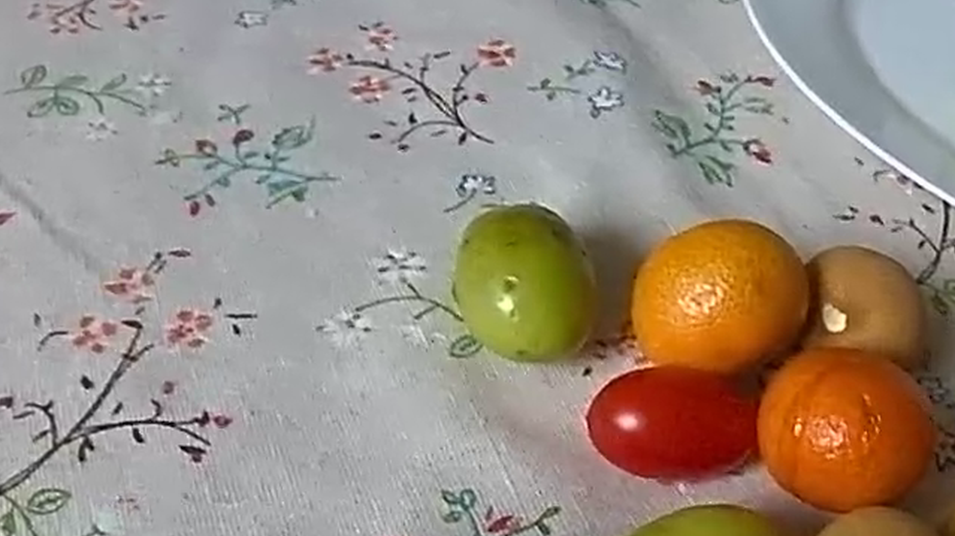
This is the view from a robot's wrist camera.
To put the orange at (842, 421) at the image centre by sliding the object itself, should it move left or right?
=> left
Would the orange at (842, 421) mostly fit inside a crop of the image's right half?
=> yes
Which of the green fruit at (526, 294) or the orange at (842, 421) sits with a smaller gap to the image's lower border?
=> the orange
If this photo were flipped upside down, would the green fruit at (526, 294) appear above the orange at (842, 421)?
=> no
